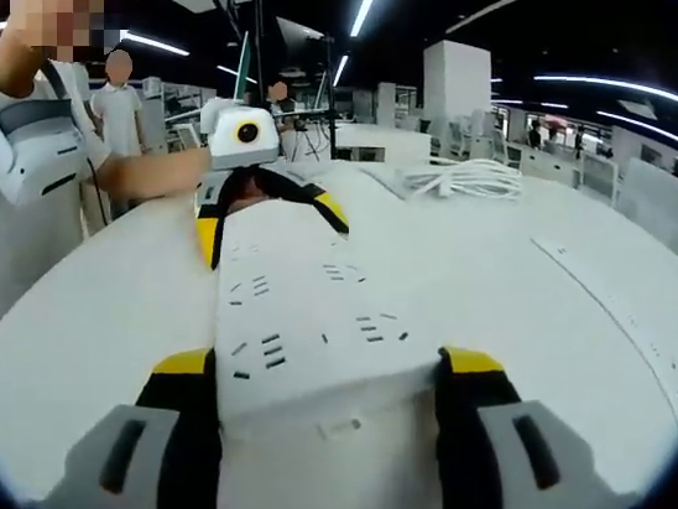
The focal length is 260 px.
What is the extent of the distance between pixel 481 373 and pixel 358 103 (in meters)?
6.144

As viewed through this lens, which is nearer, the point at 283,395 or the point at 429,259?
the point at 283,395

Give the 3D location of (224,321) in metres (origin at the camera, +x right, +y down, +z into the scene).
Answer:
(-0.060, 0.036, 0.125)

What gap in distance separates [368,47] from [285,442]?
20.546 ft

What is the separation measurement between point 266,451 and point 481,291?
178 mm

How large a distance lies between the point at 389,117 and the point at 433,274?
599.4cm

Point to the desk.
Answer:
(577,305)

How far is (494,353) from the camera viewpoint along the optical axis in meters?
0.127

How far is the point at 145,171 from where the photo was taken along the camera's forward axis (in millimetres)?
347

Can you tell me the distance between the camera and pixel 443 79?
3.565m

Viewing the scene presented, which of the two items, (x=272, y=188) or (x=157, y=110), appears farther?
(x=157, y=110)

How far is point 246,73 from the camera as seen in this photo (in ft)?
2.210

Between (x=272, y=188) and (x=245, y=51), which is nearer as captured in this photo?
(x=272, y=188)

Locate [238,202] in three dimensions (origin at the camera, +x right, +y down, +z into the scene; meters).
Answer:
(-0.129, -0.066, 0.313)

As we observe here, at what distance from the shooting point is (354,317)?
0.121 m

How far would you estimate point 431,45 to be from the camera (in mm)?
3607

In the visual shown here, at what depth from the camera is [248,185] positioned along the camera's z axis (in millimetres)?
307

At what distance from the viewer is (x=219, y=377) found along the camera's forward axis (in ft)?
0.308
